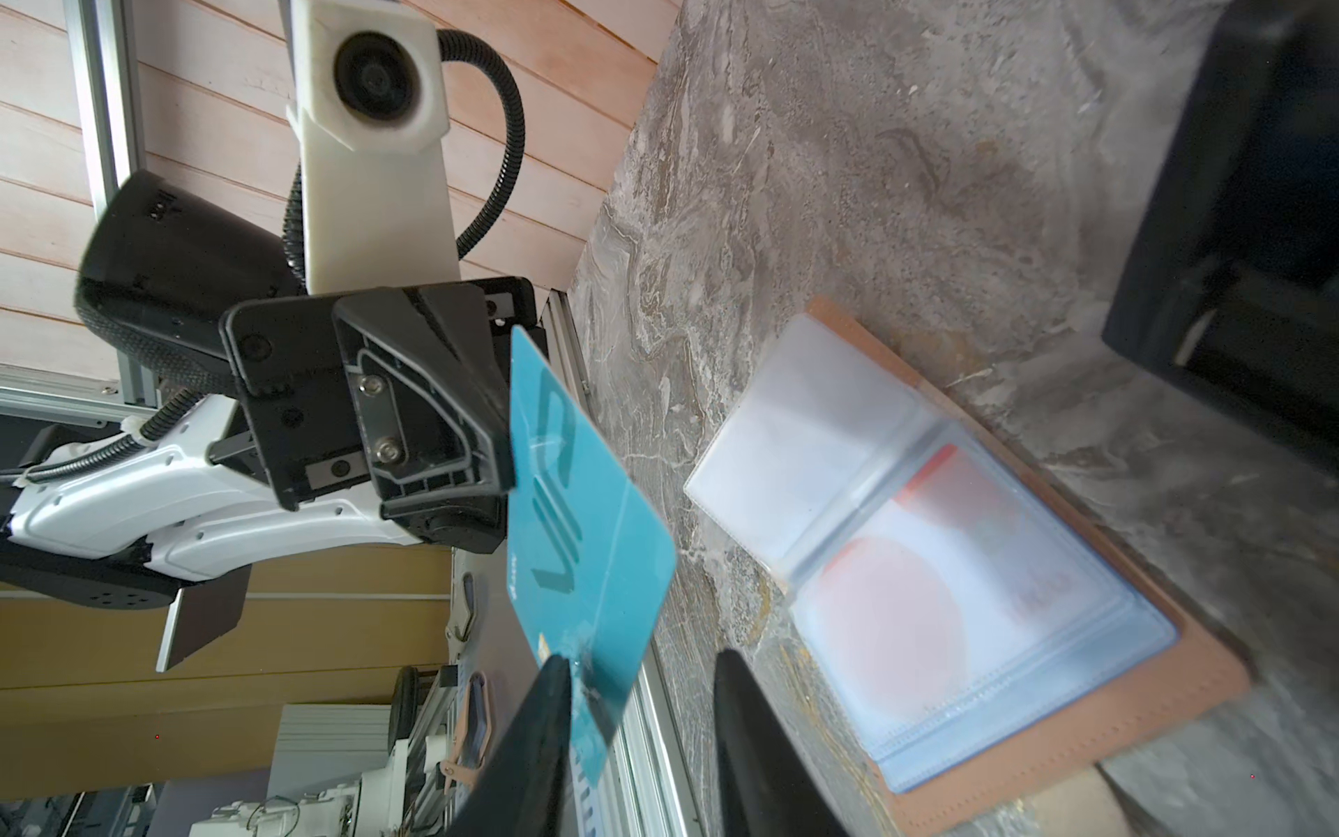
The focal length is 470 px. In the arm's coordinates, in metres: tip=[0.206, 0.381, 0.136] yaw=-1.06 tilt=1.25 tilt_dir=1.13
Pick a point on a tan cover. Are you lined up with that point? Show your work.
Tan cover: pixel (1178, 684)
Where the gripper would land, going straight down: (632, 678)
Gap right in the picture ~ 0.050 m
Gap up in the picture ~ -0.003 m
Picture right, in the arm's axes = (cos(yaw), sin(yaw)) = (cos(-1.06), sin(-1.06)) = (0.489, -0.872)
Picture up, in the arm's axes = (-sin(yaw), cos(yaw)) = (0.872, 0.489)
Move = gap right * picture right + gap up * picture up = 0.050 * (0.489, -0.872) + (-0.003) * (0.872, 0.489) = (0.022, -0.045) m
Goal = tip + move = (0.206, 0.381) + (0.022, -0.045) = (0.228, 0.336) m
Length of the move = sqrt(0.022**2 + (-0.045)**2) = 0.050 m
Lined up (within 0.02 m)? 0.050 >= 0.02, so no
